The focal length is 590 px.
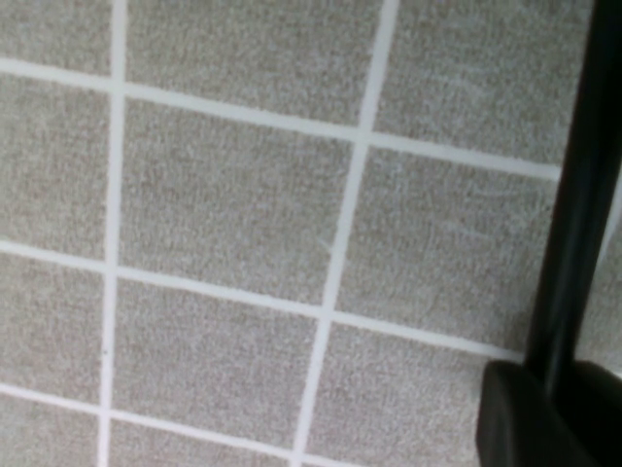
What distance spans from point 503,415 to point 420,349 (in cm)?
5.4

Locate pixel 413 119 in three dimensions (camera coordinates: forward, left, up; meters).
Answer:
(0.128, -0.023, 0.027)

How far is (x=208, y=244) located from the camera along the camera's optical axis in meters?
0.147

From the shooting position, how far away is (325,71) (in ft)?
0.415

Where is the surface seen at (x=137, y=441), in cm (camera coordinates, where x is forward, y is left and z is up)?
(17.9, 5.2, -5.9)

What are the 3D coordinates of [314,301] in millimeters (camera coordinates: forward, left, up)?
(150, -1, -14)

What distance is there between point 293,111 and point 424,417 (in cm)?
8.8

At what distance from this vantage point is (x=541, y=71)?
121mm

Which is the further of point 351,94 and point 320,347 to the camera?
point 320,347

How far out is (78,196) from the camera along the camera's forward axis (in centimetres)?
14.7

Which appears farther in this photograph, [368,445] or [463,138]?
[368,445]

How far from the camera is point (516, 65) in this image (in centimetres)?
12.1

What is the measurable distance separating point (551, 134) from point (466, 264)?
34mm

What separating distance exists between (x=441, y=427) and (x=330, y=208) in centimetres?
6.8

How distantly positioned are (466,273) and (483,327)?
15 mm

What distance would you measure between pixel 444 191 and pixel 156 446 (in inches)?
4.51

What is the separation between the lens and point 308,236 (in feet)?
0.468

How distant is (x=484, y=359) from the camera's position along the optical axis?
149 millimetres

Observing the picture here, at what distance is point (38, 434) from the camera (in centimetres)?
18.3

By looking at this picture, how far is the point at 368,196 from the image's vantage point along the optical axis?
0.136 metres
